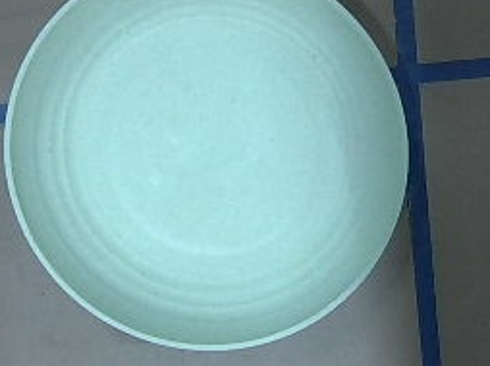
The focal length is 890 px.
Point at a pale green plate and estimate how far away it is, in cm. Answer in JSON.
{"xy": [203, 147], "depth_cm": 46.7}
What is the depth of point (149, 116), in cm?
46.5
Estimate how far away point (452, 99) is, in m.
0.462
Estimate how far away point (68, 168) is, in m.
0.466
